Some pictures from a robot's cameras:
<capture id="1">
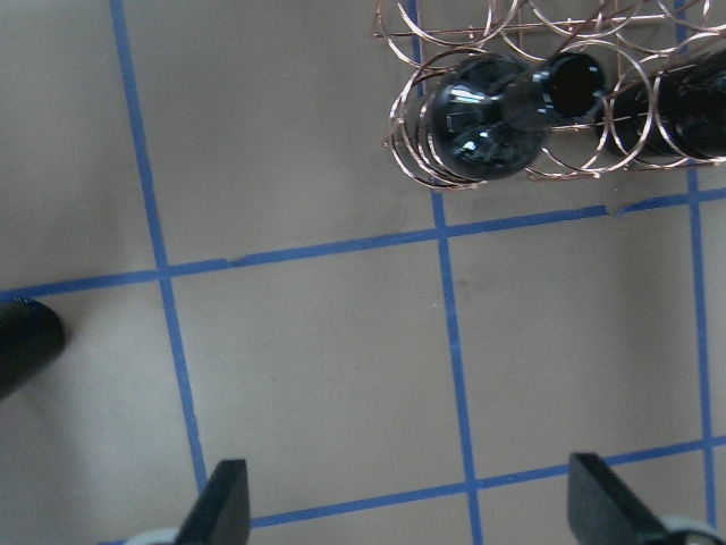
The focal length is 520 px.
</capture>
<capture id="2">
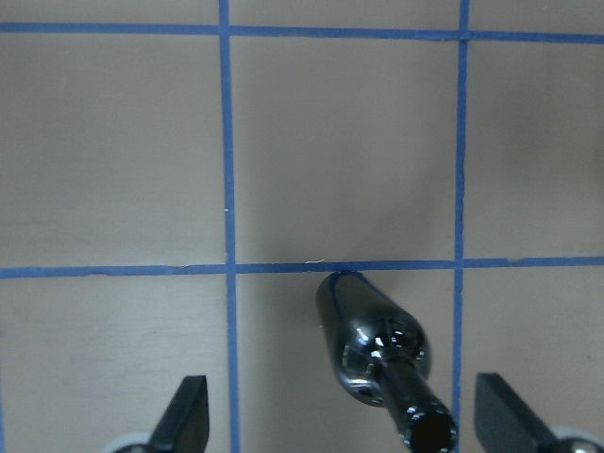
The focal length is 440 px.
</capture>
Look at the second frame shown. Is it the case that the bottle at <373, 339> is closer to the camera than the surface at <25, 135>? Yes.
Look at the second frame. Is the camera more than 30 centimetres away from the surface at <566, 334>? Yes.
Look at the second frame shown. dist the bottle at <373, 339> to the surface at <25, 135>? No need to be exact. 39 centimetres.
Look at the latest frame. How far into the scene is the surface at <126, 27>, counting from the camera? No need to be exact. 43 centimetres.
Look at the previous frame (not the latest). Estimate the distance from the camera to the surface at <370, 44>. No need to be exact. 44 centimetres.
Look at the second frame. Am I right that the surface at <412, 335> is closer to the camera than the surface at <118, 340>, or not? Yes.
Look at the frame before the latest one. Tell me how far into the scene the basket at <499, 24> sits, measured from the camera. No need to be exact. 44 centimetres.
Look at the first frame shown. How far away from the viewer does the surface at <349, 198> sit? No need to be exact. 45 centimetres.
